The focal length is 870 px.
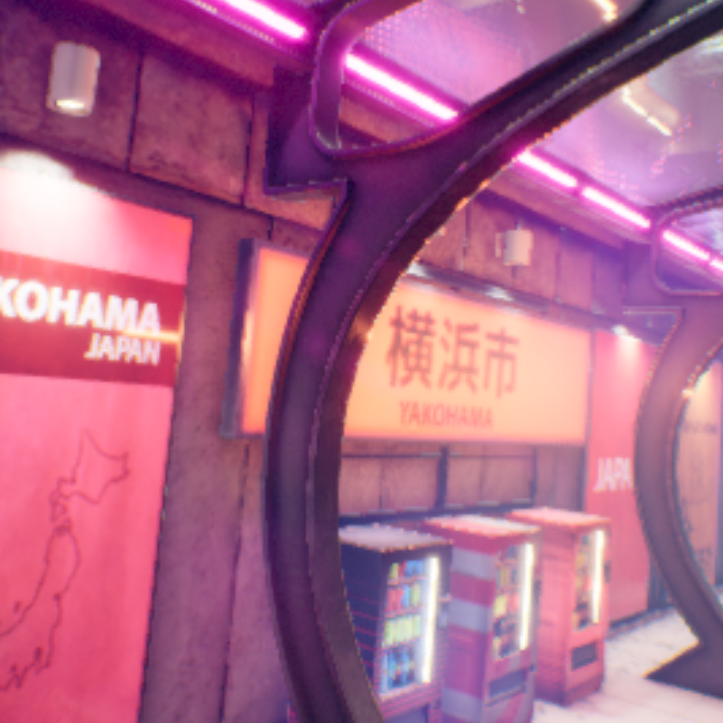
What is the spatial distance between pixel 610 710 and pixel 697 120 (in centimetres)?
2615

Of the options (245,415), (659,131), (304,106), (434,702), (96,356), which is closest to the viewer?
(96,356)

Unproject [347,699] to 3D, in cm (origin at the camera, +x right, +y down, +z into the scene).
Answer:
(-10, 216, 581)

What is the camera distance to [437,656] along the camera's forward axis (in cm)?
818

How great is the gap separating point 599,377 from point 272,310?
7.20 metres

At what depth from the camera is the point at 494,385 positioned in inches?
408

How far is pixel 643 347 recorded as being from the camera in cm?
1443

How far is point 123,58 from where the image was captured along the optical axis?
630 cm

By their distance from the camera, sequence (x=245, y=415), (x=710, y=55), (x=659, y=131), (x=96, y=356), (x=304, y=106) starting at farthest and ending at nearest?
1. (x=659, y=131)
2. (x=710, y=55)
3. (x=245, y=415)
4. (x=304, y=106)
5. (x=96, y=356)

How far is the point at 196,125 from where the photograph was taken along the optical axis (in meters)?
6.90

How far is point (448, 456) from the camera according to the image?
9966 mm

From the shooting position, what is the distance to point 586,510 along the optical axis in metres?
12.9

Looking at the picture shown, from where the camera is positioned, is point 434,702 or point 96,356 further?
point 434,702

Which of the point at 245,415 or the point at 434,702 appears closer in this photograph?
the point at 245,415

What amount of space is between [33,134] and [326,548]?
351 centimetres

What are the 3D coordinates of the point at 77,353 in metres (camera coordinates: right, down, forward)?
(-2.01, -0.08, 6.05)

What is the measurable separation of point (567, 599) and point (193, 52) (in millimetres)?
7354

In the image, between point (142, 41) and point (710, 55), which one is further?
point (710, 55)

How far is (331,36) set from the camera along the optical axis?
641 cm

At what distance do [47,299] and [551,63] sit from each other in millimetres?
3645

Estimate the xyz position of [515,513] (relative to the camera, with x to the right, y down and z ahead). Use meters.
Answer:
(1.87, 1.80, 10.85)

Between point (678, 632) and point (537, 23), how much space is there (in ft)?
48.2

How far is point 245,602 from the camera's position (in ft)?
25.2
